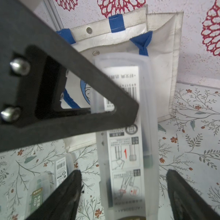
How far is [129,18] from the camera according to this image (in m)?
0.314

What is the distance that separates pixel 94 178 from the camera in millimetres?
289

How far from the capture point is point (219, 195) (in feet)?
0.668

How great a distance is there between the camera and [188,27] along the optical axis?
356 millimetres

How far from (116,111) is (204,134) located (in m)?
0.316

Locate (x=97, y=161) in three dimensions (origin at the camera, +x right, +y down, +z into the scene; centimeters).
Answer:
(-3.0, 12.0, 31.6)

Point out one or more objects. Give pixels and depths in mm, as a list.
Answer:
- canvas bag [165,76]: 272 mm

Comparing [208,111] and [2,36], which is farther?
[208,111]

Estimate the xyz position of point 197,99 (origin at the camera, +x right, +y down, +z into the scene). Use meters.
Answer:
(0.280, -0.032, 0.361)

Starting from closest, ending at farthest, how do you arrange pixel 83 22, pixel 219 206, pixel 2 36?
1. pixel 2 36
2. pixel 219 206
3. pixel 83 22

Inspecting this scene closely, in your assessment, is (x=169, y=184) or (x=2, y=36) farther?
(x=169, y=184)

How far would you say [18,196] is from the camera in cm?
31.2

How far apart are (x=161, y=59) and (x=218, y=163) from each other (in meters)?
0.238

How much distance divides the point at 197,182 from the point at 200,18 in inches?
16.01

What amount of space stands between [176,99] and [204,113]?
89 millimetres

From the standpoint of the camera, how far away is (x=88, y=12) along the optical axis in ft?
1.738

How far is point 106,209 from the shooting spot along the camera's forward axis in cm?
8.7

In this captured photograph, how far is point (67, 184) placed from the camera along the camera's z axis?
85 mm
